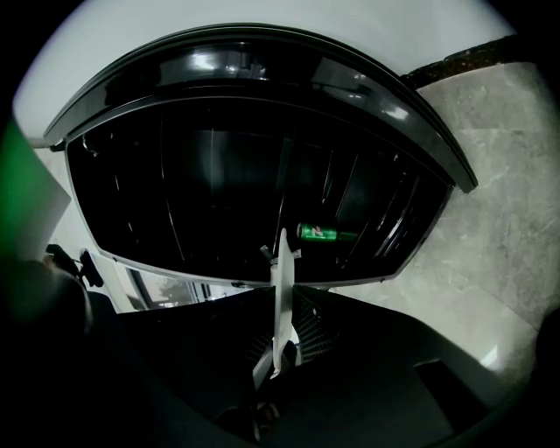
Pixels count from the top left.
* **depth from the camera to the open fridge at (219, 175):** 37.6 cm
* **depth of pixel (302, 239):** 36.9 cm
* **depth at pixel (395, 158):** 19.7 cm
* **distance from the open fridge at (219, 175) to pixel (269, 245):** 27.1 cm
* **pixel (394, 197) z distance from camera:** 33.9 cm
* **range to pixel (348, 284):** 32.4 cm
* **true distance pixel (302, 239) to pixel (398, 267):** 33.2 cm
